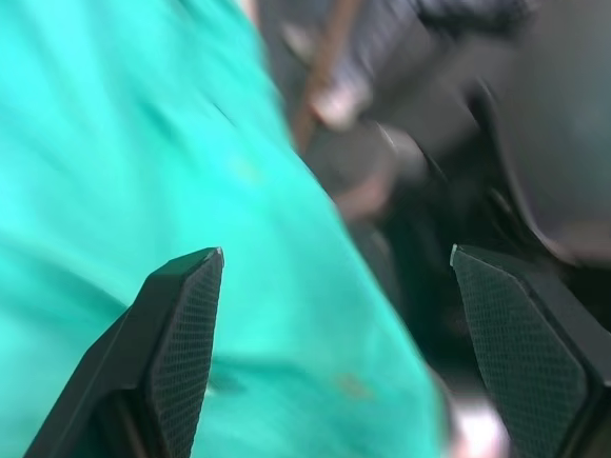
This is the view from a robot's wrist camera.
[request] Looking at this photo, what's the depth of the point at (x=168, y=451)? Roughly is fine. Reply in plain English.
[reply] The point at (x=168, y=451) has a depth from the camera of 7 centimetres.
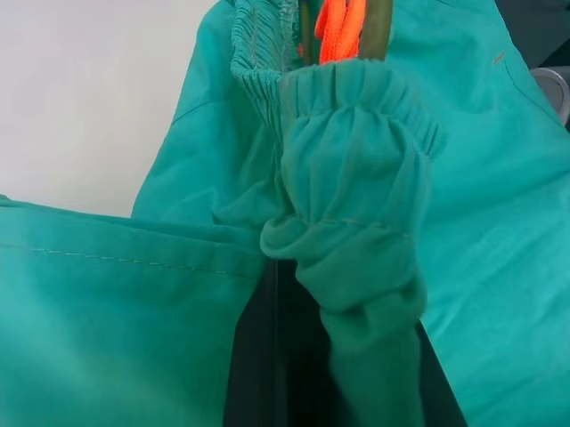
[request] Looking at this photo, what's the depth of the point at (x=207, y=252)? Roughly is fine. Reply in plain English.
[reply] The point at (x=207, y=252) has a depth from the camera of 10 centimetres.
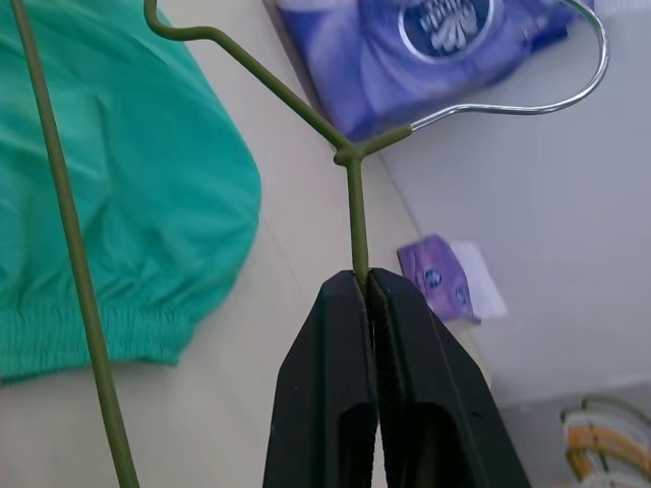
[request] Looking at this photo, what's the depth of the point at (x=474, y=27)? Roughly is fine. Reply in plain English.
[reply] The point at (x=474, y=27) has a depth from the camera of 45 centimetres.
